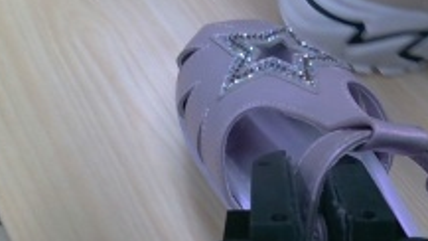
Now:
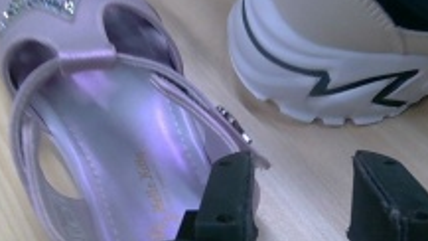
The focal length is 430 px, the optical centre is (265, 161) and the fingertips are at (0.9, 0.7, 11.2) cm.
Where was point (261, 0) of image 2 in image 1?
out of view
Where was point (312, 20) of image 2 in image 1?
out of view
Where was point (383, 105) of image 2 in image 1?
[406, 59]
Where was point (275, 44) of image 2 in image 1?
out of view
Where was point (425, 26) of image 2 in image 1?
out of view
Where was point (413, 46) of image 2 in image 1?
out of view
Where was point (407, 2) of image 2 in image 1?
out of view
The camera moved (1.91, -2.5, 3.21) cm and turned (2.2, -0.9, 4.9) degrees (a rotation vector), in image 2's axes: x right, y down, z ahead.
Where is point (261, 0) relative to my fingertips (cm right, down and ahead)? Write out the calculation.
Same point in image 1: out of view, so can't triangulate
Estimated depth: about 16.6 cm
Right of the camera = (x - centre x) * depth / focal length = (261 - 265) * 16.6 / 430 = -0.2 cm
Down from the camera = (y - centre y) * depth / focal length = (0 - 161) * 16.6 / 430 = -6.2 cm
From the fingertips = (right, down, depth) - fingertips = (-0.2, -6.2, 16.6) - (0.9, 0.7, 11.2) = (-1.1, -6.9, 5.4) cm
Between the fingers? no
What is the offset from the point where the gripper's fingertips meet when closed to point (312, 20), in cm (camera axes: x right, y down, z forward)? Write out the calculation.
Same point in image 1: out of view, so can't triangulate
Estimated depth: about 15.4 cm
Right of the camera = (x - centre x) * depth / focal length = (312 - 265) * 15.4 / 430 = 1.7 cm
Down from the camera = (y - centre y) * depth / focal length = (20 - 161) * 15.4 / 430 = -5.0 cm
From the fingertips = (right, down, depth) - fingertips = (1.7, -5.0, 15.4) - (0.9, 0.7, 11.2) = (0.8, -5.7, 4.2) cm
Between the fingers? no
